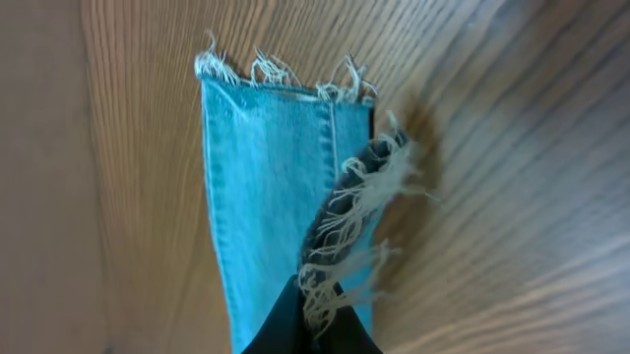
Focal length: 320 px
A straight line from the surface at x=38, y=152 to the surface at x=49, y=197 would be 3 inches long.
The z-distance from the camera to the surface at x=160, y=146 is 12 inches.
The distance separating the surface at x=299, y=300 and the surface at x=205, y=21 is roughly 8 inches.
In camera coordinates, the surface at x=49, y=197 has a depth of 14 inches.
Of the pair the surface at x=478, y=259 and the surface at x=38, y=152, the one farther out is the surface at x=38, y=152.
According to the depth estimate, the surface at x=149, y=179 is 13 inches from the camera.
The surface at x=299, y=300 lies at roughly 3 inches from the camera.
